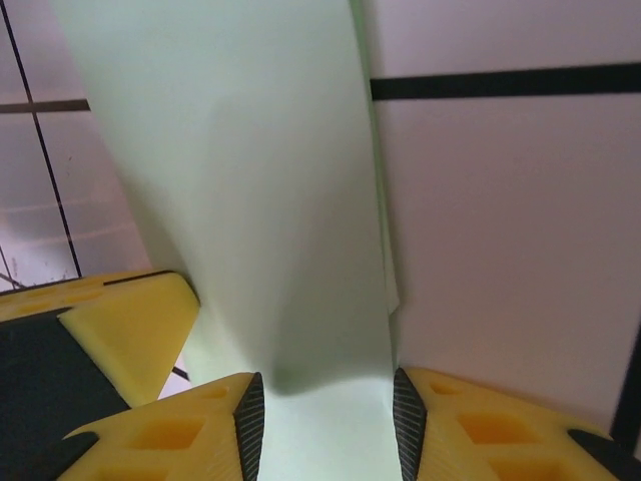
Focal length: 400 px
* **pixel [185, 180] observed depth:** 4.5 inches.
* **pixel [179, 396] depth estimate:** 3.0 inches.
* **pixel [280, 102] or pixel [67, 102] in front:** Pixel [280, 102].
